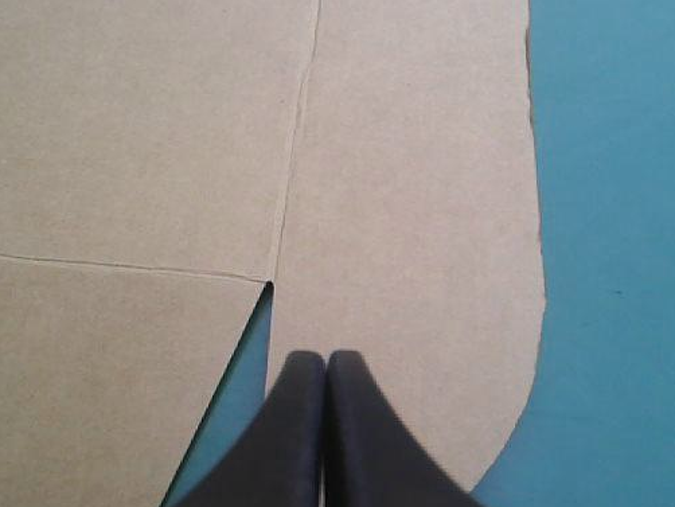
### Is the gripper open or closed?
The gripper looks closed, with its two dark fingers meeting in the middle.

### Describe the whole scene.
A flat piece of tan cardboard with crease lines and a cut between its flaps lies on a blue-green surface. The right flap has a rounded lower corner. Two dark gripper fingers reach in from the bottom of the picture.

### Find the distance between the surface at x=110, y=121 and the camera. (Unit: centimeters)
26.8 cm, roughly.

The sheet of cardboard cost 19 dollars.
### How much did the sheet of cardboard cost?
19 dollars

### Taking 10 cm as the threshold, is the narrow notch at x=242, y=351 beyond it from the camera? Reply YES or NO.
YES

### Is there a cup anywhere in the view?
No, there is no cup in view.

